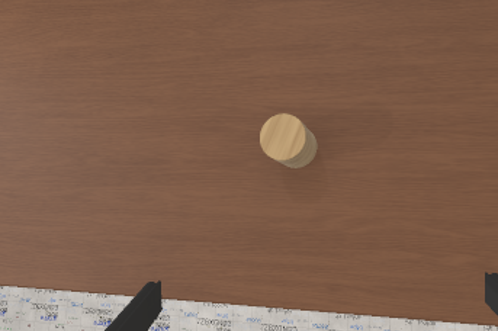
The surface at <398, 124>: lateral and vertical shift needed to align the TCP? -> Right: 87mm / up: 39mm.
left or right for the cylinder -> Left.
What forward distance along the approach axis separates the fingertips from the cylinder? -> 283mm.
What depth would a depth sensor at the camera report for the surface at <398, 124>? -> 459mm.
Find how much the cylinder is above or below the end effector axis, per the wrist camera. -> Up: 25mm.
